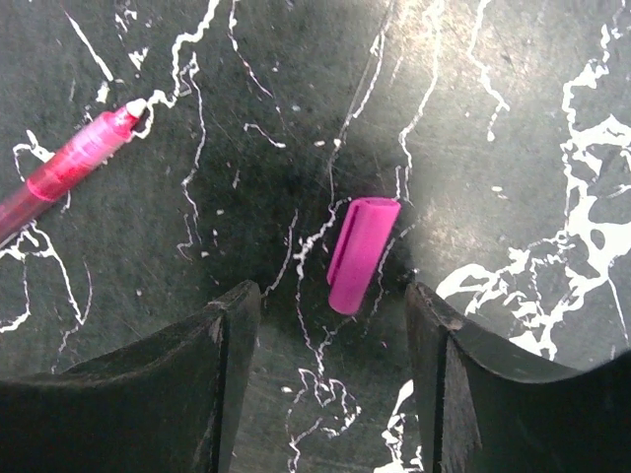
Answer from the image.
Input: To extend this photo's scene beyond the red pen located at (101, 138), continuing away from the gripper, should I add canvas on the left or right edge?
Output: Left
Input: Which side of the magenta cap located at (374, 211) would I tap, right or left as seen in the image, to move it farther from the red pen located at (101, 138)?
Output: Left
